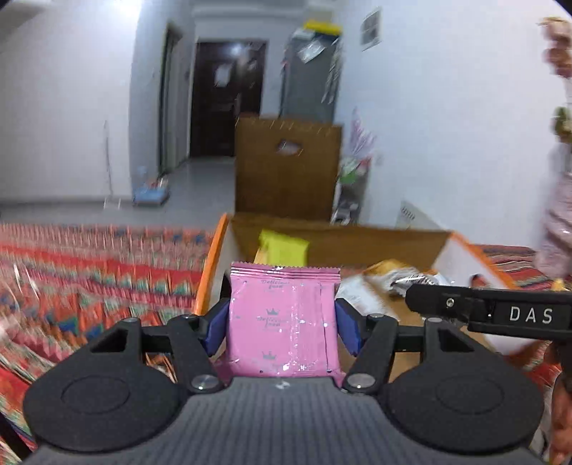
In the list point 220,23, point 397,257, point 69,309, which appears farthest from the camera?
point 220,23

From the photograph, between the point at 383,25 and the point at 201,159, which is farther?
the point at 201,159

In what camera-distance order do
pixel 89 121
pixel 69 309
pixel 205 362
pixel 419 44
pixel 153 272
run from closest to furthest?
pixel 205 362 → pixel 69 309 → pixel 153 272 → pixel 419 44 → pixel 89 121

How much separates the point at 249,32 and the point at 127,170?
3.023m

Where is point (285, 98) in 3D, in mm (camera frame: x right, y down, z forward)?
(16, -1414, 2450)

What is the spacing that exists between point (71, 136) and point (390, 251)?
2.898 metres

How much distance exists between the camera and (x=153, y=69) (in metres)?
2.192

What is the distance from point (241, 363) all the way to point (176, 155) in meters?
4.099

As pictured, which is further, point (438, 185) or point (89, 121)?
point (89, 121)

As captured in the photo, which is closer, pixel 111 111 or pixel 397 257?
pixel 397 257

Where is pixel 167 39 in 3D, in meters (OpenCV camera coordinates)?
(-1.445, -2.458, 2.388)

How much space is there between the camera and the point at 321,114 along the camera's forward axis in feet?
8.372

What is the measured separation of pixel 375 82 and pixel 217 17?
10.945 ft

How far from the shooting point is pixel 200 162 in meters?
4.007

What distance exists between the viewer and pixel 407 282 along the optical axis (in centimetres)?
28.8

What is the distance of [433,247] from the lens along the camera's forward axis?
13.57 inches

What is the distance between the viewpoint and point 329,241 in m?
0.325

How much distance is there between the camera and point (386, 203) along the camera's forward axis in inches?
59.44

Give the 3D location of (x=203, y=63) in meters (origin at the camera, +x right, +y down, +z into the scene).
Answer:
(-1.302, -2.809, 3.490)

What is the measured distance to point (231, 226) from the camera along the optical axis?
30.2 cm

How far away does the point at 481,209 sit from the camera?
0.769m

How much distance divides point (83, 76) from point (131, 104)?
0.653m

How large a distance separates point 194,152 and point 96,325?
4462 millimetres
